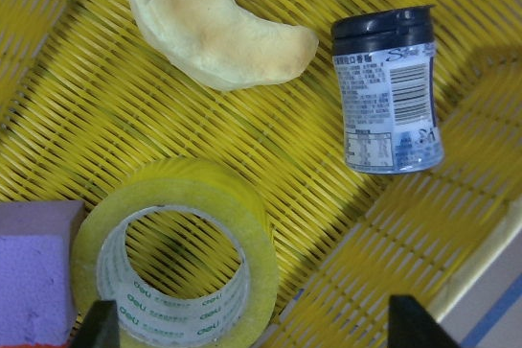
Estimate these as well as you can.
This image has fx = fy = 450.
range to the tape seen at (192, 176) from gripper tips	9 centimetres
range to the yellow tray seen at (34, 59) from gripper tips	19 centimetres
